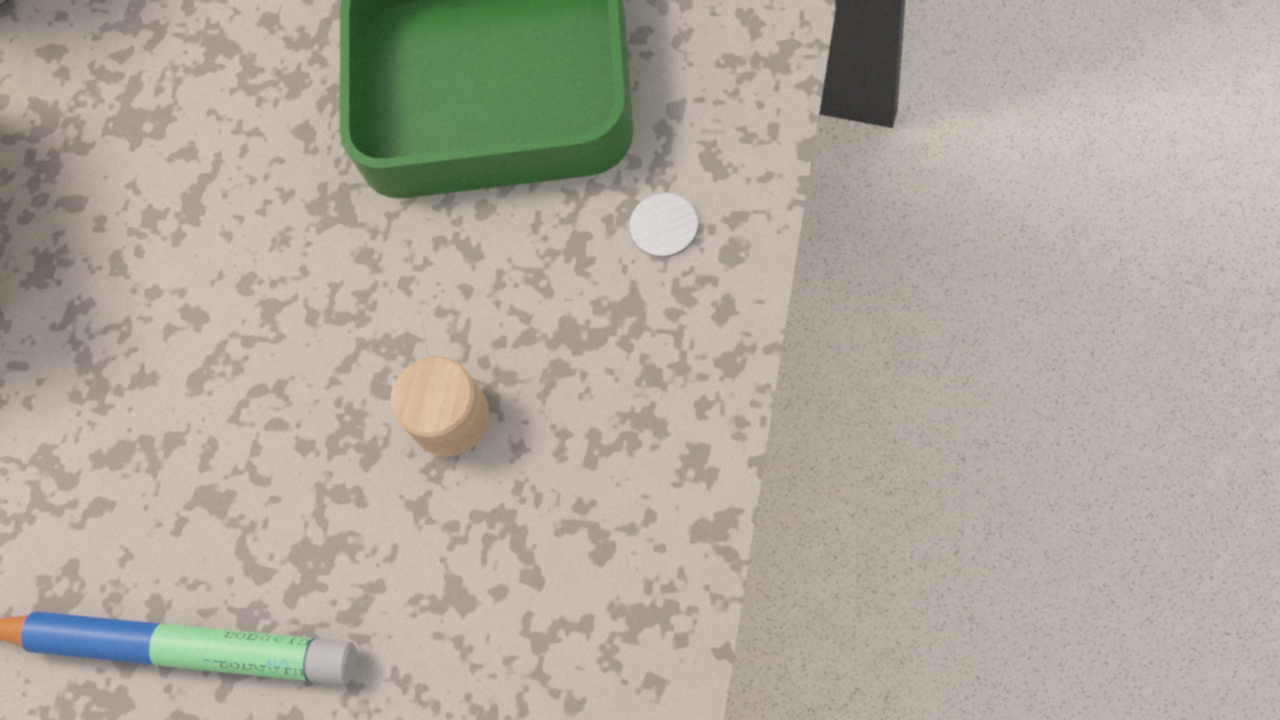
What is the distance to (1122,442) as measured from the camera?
1.243m

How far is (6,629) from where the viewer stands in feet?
1.607

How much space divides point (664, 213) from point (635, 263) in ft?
0.068

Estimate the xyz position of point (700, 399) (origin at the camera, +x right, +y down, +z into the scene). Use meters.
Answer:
(0.020, 0.013, 0.498)

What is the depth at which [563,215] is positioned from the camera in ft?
1.735

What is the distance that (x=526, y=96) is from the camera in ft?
1.785

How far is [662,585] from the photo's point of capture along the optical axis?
47.8cm

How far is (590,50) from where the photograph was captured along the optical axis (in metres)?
0.547

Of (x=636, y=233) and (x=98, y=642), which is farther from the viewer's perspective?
(x=636, y=233)

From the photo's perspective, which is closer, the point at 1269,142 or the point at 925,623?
the point at 925,623

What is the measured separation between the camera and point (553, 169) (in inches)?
20.71

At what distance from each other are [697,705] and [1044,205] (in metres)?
0.959

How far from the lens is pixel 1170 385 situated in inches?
49.37

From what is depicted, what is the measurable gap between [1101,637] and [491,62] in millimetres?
838

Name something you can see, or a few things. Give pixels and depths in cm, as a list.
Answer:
- marker (183, 646): 47.8 cm
- coin (663, 225): 52.0 cm

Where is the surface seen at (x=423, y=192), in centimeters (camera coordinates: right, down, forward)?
(-7.8, -6.1, 53.6)

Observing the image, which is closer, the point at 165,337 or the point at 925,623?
the point at 165,337

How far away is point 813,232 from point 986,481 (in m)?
0.274
